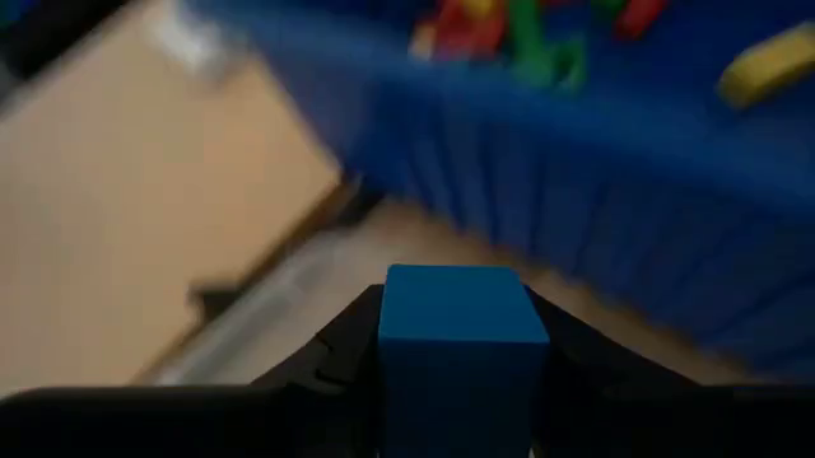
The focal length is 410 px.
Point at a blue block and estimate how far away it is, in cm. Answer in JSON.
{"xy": [464, 333], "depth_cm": 7.5}
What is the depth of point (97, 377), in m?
0.433
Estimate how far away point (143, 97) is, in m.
0.652
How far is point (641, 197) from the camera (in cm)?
16.7
